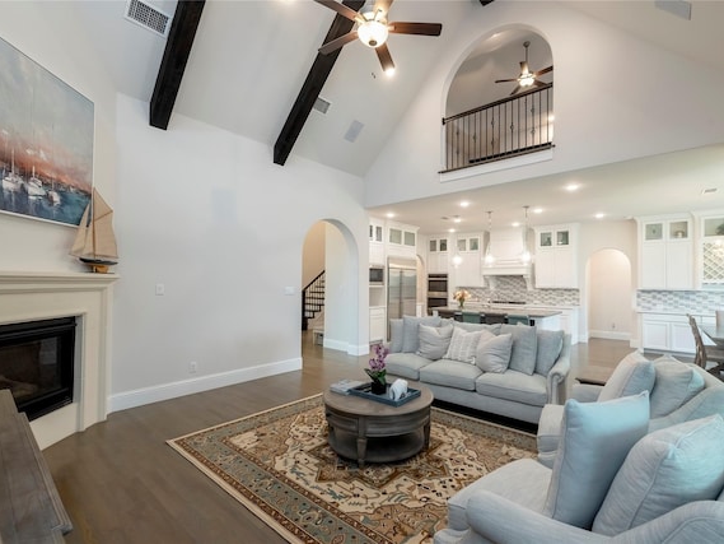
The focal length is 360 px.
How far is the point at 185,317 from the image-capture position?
4424 millimetres

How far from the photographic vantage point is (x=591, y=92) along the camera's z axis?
4.31m

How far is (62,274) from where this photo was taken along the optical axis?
3.04 metres

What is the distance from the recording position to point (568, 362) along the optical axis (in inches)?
141

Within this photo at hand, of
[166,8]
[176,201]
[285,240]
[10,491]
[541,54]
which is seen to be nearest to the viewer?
[10,491]

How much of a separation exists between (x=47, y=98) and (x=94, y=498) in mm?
3191

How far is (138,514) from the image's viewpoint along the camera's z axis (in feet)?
7.21

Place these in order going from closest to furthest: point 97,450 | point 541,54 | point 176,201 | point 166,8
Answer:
point 97,450 < point 166,8 < point 176,201 < point 541,54

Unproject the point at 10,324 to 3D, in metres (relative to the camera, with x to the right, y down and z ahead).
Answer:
(-2.77, 0.41, 2.77)

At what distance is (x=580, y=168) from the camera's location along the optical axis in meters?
4.42

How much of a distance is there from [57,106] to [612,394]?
191 inches

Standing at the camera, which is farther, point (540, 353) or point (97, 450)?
point (540, 353)

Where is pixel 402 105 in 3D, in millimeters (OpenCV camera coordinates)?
(693, -2854, 6097)

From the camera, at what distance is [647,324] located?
715 centimetres

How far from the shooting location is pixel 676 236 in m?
6.98

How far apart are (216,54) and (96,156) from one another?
1.77 metres

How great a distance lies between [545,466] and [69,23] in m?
5.17

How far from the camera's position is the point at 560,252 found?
833 cm

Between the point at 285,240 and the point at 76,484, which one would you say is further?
the point at 285,240

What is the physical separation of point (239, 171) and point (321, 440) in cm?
368

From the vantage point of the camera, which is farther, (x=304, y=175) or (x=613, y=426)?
(x=304, y=175)

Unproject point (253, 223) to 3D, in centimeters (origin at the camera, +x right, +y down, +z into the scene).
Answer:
(-157, -70, 514)

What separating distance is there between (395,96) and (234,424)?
17.4ft
